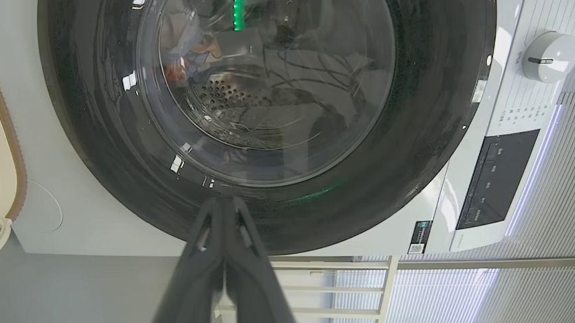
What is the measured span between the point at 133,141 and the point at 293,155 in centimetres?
19.8

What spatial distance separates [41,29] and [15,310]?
1.637ft

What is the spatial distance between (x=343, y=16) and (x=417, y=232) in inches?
11.62

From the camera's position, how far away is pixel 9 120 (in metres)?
0.345

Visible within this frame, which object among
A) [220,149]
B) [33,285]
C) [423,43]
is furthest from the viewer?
[33,285]

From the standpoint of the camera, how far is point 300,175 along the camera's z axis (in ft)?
1.352

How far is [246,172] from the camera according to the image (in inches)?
16.65

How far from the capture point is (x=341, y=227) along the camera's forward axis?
1.331 feet

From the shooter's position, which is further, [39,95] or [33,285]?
[33,285]

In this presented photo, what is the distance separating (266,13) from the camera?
1.172 ft

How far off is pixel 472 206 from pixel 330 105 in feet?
0.735

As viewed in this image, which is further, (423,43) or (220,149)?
(220,149)

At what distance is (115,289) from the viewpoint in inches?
33.05

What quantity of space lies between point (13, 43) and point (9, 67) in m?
0.032

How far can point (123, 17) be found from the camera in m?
0.305

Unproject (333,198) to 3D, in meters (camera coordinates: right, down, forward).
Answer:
(0.052, 0.044, 0.401)

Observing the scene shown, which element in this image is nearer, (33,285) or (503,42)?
(503,42)

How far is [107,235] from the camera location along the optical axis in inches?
18.26

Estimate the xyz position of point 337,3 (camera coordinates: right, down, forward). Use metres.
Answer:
(0.053, -0.168, 0.352)

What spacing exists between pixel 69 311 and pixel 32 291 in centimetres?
14.6

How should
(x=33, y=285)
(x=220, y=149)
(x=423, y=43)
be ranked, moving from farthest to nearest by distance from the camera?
(x=33, y=285)
(x=220, y=149)
(x=423, y=43)

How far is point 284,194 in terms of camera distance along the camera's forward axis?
1.327 ft

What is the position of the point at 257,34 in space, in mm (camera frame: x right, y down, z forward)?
(-35, -147, 371)
